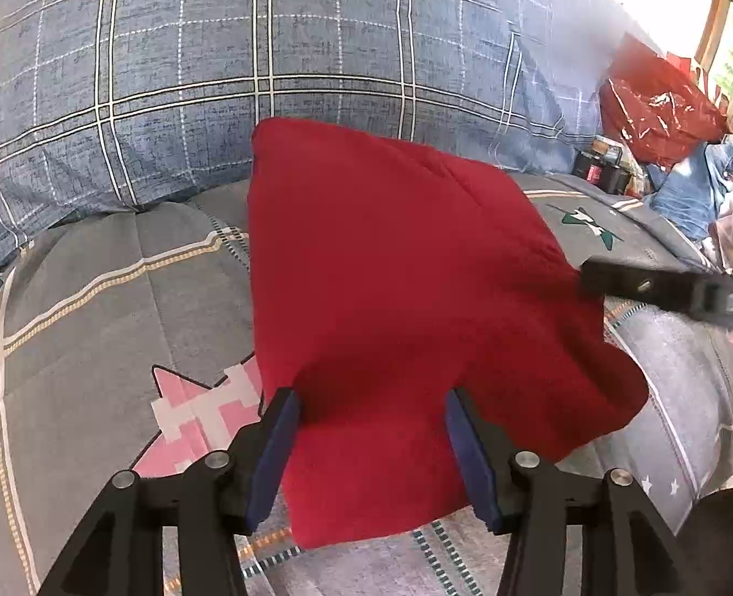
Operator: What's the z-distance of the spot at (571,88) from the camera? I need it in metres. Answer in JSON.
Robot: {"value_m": 0.404}
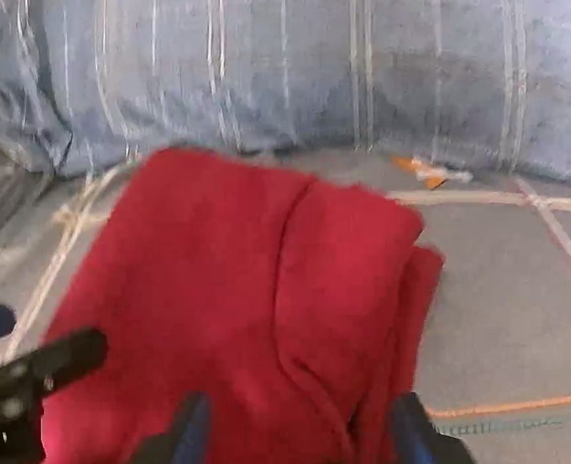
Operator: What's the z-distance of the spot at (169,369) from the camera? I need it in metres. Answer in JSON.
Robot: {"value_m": 0.159}
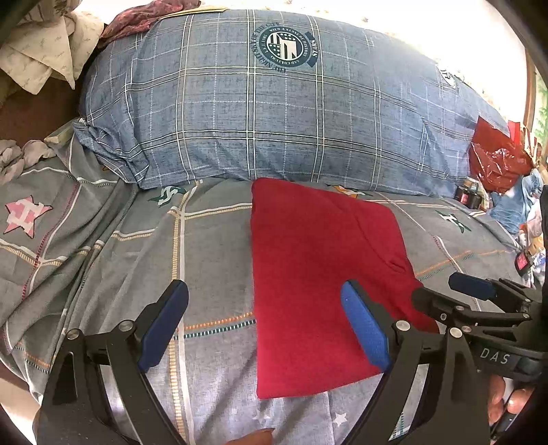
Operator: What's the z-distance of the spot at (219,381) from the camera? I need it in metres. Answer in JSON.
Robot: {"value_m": 0.154}
